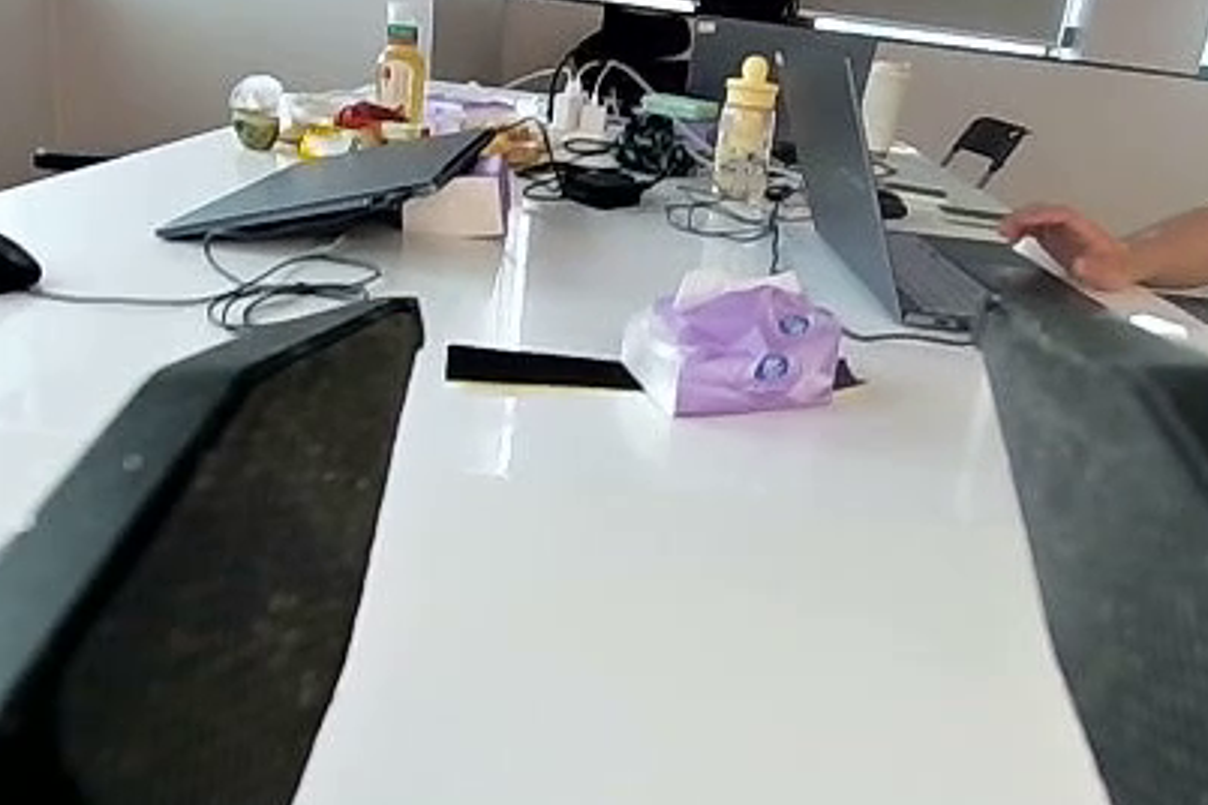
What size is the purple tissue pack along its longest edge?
14.7 centimetres
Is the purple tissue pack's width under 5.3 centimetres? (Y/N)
N
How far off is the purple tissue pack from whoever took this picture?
57.8 centimetres
